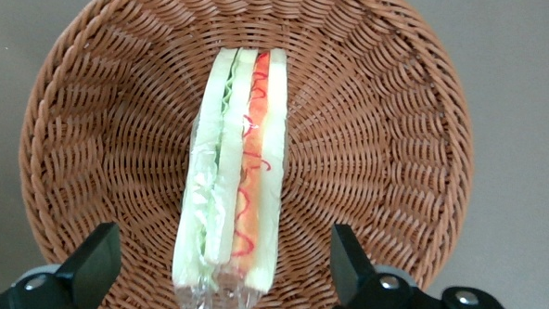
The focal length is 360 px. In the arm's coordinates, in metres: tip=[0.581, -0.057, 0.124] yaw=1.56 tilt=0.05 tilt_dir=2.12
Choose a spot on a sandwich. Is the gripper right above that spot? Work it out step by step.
Sandwich: at (235, 184)
Where the gripper would land: (228, 222)
Offset right in the picture: about 0.004 m
Offset up in the picture: about 0.014 m
Picture right, in the arm's axes = (cos(yaw), sin(yaw)) = (cos(1.56), sin(1.56)) = (0.011, 1.000)
Picture up, in the arm's axes = (-sin(yaw), cos(yaw)) = (-1.000, 0.011)
Move = offset right * picture right + offset up * picture up = 0.004 * (0.011, 1.000) + 0.014 * (-1.000, 0.011) = (-0.014, 0.004) m
Goal = tip + move = (0.581, -0.057) + (-0.014, 0.004) = (0.567, -0.053) m
Length of the move = sqrt((-0.014)^2 + 0.004^2) = 0.015 m
Lined up (within 0.02 m)? 0.015 < 0.02, so yes
